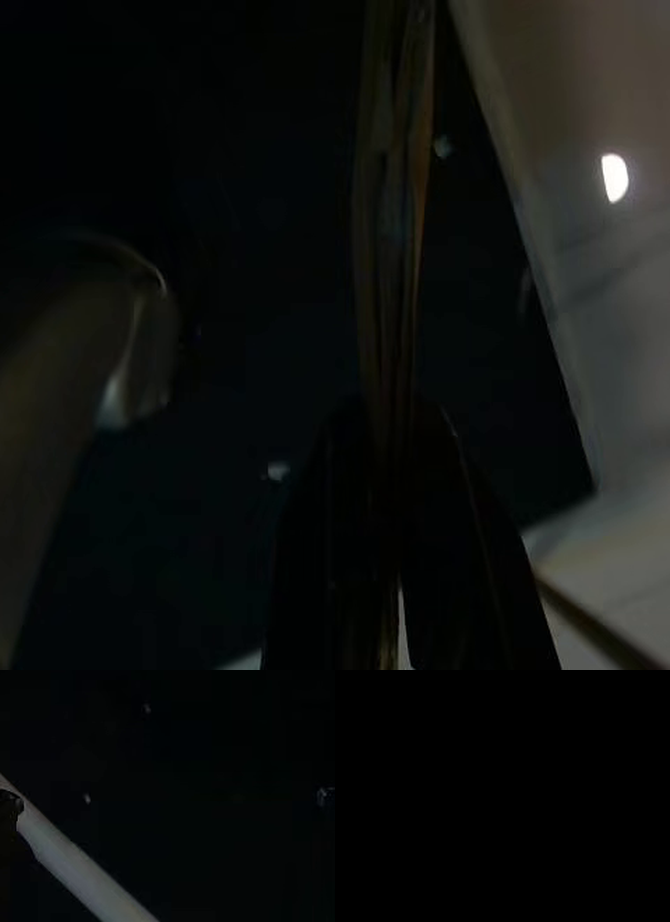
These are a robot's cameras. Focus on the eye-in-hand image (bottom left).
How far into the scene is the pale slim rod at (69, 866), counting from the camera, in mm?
677 mm

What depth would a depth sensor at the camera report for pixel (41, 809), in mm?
678 mm

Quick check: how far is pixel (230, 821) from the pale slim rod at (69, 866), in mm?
217 mm

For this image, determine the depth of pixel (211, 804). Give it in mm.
627 mm

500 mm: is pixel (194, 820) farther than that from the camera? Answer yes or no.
yes

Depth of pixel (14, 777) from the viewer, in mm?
674 mm

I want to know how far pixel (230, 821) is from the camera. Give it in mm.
625 mm

